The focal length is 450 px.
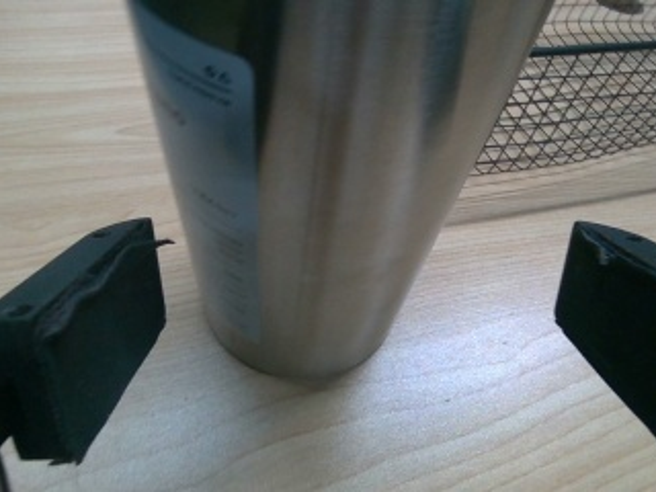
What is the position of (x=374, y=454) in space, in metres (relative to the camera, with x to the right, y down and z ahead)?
(0.017, 0.077, 0.163)

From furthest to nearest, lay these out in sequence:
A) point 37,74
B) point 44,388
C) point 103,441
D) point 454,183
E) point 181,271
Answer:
point 37,74 → point 181,271 → point 103,441 → point 454,183 → point 44,388

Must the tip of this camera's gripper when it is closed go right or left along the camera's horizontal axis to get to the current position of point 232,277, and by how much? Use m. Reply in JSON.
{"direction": "left", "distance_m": 0.038}

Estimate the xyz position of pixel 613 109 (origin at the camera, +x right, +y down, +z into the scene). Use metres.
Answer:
(0.201, -0.096, 0.309)

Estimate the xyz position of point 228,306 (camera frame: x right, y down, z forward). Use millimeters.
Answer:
(-32, 20, 144)

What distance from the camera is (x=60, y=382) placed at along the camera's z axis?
2.54 inches

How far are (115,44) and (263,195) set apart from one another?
271 mm

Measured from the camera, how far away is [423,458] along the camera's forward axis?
0.538 ft

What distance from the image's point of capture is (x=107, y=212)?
0.705 feet

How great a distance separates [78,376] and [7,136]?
0.754ft

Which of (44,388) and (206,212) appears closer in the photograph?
(44,388)

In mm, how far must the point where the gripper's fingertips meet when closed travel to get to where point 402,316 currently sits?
91

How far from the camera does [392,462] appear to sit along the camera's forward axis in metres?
0.162

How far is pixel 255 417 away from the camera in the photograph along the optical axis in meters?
0.167

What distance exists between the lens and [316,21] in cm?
6.3

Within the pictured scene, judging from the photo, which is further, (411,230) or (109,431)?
(109,431)

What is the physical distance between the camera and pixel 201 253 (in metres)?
0.129

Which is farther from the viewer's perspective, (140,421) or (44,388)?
(140,421)

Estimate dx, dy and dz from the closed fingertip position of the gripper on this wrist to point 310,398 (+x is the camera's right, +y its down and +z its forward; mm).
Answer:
(-18, 53, 60)

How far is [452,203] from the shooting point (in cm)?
11.9

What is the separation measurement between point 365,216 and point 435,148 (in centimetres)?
2.1

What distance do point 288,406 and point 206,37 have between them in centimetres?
13.8

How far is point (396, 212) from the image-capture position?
0.335ft

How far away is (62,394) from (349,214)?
0.204 feet

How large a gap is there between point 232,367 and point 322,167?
117 millimetres

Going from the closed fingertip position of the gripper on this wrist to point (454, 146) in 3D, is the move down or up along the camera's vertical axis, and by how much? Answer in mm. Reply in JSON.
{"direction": "up", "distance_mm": 27}

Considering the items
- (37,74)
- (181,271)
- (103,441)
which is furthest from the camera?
(37,74)
